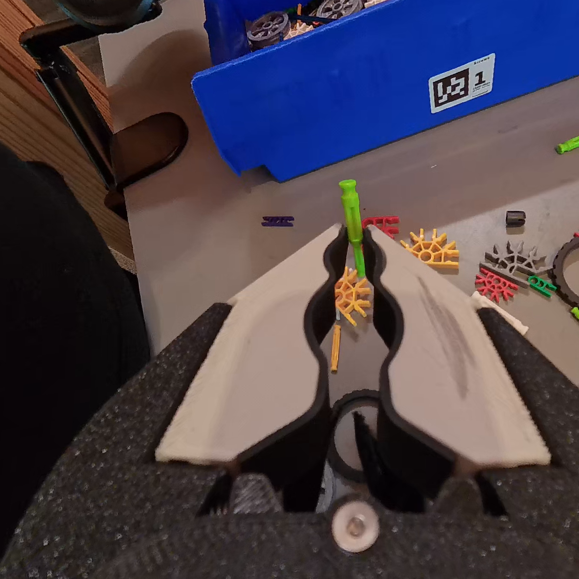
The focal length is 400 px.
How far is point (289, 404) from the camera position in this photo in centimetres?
7.4

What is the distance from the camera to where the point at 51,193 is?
0.933 feet

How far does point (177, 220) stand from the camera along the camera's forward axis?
1.033 ft

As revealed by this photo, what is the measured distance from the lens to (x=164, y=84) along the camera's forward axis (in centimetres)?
38.5

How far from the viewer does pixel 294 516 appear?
5.5 centimetres

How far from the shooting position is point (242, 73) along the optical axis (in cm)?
19.6

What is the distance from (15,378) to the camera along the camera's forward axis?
0.210m

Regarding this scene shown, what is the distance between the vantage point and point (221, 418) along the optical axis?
7.4cm

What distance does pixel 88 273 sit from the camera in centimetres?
26.9
